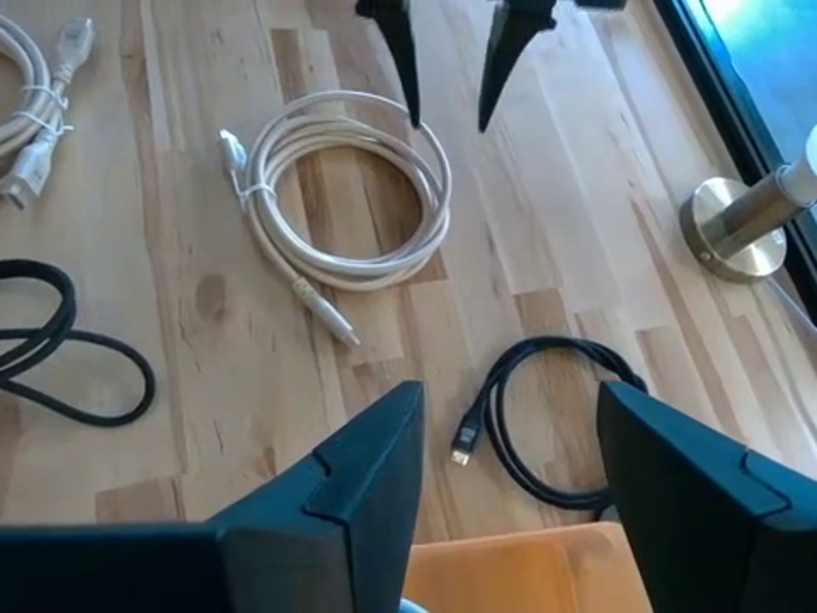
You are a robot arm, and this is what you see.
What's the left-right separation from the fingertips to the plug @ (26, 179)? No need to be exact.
Probably 26 centimetres to the left.

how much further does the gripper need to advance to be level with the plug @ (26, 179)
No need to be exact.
The plug @ (26, 179): 22 centimetres.

